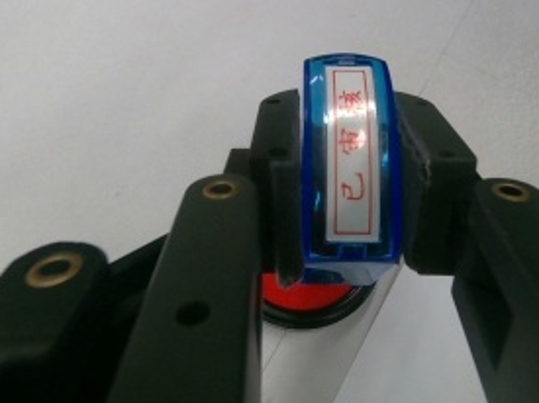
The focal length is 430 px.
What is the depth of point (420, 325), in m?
0.180
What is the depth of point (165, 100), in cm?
22.3
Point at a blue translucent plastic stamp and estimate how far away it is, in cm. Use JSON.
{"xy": [351, 204], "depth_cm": 9.8}
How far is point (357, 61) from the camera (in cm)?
10.7
